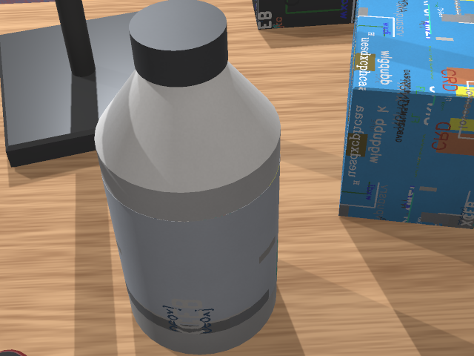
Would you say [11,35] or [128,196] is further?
[11,35]

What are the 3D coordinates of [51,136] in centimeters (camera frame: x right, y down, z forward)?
(-9.7, -2.2, 35.6)

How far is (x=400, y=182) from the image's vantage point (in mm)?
308

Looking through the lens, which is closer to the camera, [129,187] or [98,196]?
[129,187]

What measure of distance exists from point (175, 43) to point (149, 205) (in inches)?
2.09

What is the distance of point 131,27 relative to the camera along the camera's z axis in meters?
0.207

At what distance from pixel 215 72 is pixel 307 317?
0.418 ft

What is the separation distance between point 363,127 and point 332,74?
0.133m

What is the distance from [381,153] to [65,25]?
18.9 centimetres

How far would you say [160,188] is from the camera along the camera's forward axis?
213mm

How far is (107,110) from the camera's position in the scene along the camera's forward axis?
234 mm

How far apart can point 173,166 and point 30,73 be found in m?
0.220

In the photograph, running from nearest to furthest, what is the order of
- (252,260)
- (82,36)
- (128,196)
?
1. (128,196)
2. (252,260)
3. (82,36)

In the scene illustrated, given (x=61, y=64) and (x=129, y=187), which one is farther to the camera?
(x=61, y=64)

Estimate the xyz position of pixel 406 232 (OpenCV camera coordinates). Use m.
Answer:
(0.081, 0.026, 0.322)

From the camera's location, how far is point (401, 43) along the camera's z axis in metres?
0.300

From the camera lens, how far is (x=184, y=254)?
233 millimetres

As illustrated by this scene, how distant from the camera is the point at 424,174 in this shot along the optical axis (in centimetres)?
30.3

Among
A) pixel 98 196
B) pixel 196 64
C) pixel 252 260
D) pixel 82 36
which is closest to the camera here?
pixel 196 64

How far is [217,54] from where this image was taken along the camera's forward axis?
0.205 metres

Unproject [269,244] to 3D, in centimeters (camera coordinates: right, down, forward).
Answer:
(1.2, 2.5, 25.5)

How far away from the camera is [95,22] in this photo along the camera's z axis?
43.9 cm

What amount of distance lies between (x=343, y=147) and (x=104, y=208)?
131 millimetres
